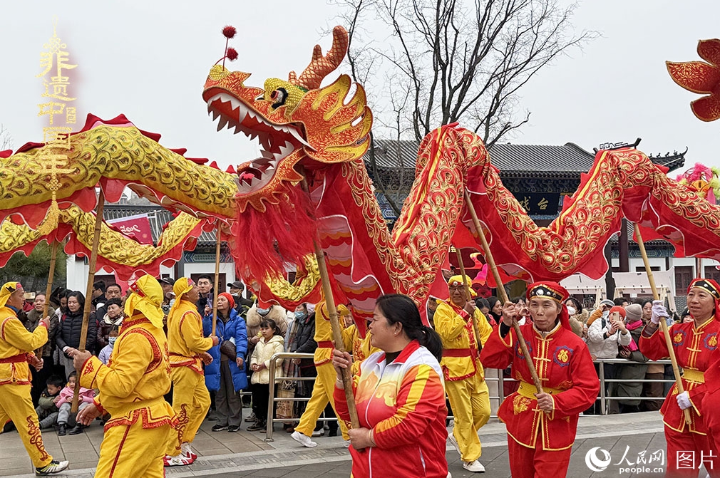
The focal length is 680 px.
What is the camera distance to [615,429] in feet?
24.6

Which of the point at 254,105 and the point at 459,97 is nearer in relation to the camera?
the point at 254,105

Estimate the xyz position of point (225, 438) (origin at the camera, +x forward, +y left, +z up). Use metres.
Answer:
(7.54, 1.49, -2.22)

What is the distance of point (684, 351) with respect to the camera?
4965mm

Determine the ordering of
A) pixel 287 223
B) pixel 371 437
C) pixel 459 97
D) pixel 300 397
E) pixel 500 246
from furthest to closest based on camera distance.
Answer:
pixel 459 97
pixel 300 397
pixel 500 246
pixel 287 223
pixel 371 437

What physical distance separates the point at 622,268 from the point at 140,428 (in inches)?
641

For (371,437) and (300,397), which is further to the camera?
(300,397)

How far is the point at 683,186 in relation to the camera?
17.5ft

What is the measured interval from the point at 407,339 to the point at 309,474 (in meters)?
3.38

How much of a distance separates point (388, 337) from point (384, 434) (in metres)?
0.42

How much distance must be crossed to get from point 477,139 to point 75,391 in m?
3.13

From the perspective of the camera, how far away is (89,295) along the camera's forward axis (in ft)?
13.4

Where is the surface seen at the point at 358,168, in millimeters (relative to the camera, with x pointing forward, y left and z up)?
(3963, 6, 412)

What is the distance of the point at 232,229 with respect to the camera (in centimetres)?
367

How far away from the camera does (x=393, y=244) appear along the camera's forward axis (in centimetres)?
415

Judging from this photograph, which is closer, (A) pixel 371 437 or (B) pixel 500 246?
(A) pixel 371 437

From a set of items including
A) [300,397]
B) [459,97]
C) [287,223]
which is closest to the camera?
[287,223]

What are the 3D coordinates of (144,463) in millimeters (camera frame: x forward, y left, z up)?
(4105, 1305, -1359)

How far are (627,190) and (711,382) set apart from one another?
1.52 m

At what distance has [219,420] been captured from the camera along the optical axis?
8211 mm

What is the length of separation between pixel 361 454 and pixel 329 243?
1427 millimetres

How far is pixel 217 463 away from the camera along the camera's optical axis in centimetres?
636

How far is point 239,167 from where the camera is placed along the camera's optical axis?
12.1ft
